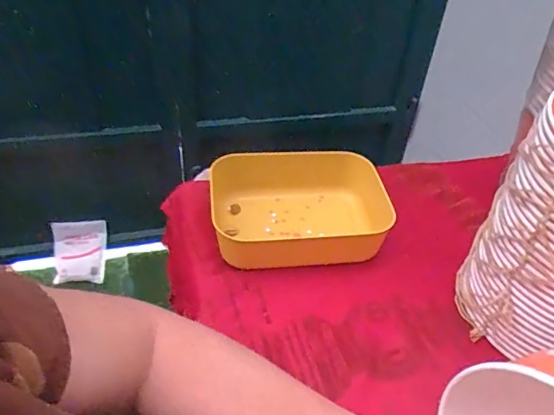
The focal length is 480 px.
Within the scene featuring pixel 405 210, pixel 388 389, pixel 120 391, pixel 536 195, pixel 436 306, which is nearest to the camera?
pixel 120 391

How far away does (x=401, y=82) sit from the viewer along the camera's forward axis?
54.4 centimetres

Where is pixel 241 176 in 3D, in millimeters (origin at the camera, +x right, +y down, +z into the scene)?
(-42, -38, 577)

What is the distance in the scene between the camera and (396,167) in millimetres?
664

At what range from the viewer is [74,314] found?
0.32 m

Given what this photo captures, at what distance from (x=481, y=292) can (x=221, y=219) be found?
0.30 m

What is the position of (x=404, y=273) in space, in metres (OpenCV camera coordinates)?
(0.138, 0.071, 0.509)

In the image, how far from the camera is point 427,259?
1.728 ft

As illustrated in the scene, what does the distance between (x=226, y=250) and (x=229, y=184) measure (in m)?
0.12

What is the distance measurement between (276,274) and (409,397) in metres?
0.17

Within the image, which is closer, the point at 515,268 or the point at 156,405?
the point at 156,405

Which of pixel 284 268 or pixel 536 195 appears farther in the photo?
pixel 284 268

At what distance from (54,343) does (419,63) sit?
1.503ft

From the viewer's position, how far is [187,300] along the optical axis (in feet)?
1.59

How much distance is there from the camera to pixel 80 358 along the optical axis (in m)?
0.32

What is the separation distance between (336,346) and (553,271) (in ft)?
0.64

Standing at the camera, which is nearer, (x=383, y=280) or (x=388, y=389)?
(x=388, y=389)

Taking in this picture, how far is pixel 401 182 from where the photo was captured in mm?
629

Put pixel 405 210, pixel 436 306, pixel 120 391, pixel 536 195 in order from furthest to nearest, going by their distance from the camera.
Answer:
1. pixel 405 210
2. pixel 436 306
3. pixel 536 195
4. pixel 120 391

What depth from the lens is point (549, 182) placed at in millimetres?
352

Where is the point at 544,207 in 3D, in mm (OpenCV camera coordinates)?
(206, 0, 358)

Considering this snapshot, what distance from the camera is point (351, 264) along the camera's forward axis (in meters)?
0.52

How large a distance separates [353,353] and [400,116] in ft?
1.04
